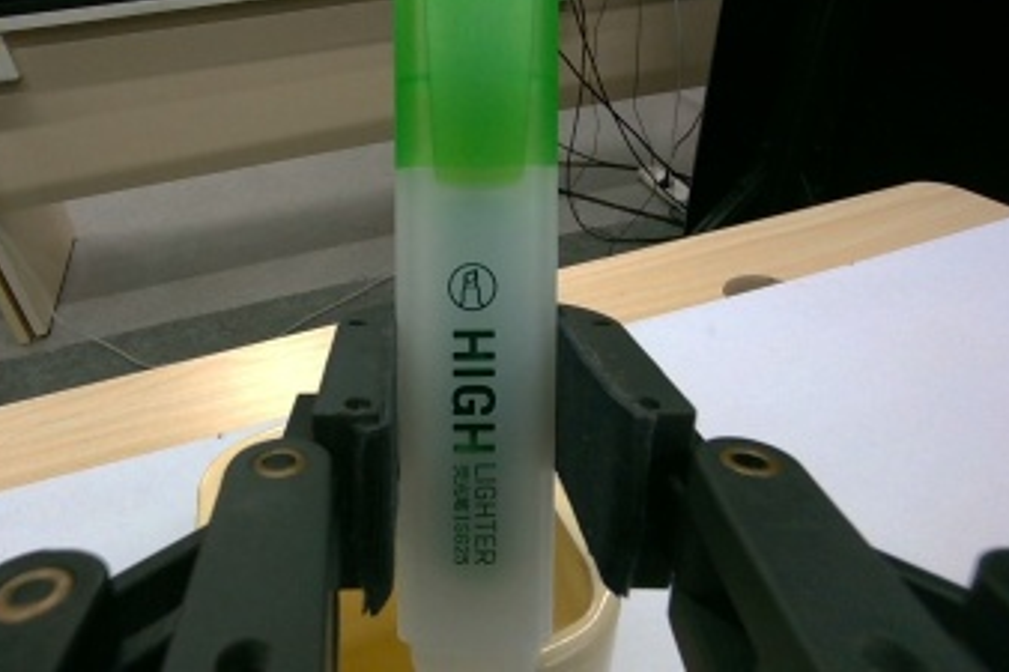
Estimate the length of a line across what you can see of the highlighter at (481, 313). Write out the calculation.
Physical span: about 2.2 cm
Edge pixels: (398, 313), (553, 313)
Span in pixels = 553 - 398 = 155 px
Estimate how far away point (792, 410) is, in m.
0.334
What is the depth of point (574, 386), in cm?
8.9
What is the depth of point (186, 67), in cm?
134.4
